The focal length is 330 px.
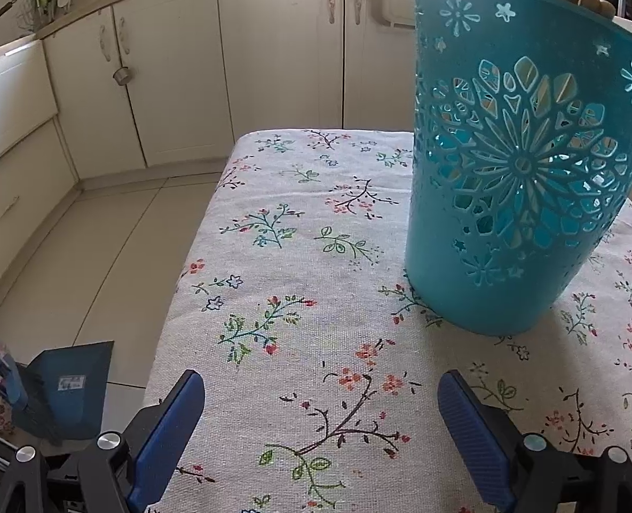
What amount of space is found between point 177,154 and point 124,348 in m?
0.74

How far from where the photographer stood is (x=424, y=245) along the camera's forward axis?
0.510ft

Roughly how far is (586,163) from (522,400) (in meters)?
0.11

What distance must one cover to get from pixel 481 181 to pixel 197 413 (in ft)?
0.43

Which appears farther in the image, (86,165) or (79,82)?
(86,165)

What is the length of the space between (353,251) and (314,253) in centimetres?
2.3

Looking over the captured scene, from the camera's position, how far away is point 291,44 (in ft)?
2.72

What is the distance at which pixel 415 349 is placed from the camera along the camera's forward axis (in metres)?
0.15

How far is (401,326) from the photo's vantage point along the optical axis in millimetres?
158

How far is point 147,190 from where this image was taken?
1.10 m

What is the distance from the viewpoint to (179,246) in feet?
2.82

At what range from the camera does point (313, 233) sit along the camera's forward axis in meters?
0.21

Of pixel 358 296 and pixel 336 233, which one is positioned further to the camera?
pixel 336 233

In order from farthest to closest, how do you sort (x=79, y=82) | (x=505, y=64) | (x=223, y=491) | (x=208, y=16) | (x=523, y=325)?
(x=79, y=82) → (x=208, y=16) → (x=523, y=325) → (x=223, y=491) → (x=505, y=64)

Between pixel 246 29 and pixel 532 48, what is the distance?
3.239ft

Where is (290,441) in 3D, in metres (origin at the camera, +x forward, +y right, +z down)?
(0.114, -0.010, 0.073)

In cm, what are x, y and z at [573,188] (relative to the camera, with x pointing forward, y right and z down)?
(8.6, 8.8, -2.6)

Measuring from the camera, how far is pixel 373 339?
15.2cm

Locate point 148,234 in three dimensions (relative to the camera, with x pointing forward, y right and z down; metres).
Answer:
(0.905, -0.508, -0.076)

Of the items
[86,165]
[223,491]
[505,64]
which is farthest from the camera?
[86,165]

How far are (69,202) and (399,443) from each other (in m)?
1.45

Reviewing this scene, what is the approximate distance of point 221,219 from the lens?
22.1cm

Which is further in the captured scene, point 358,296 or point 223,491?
point 358,296
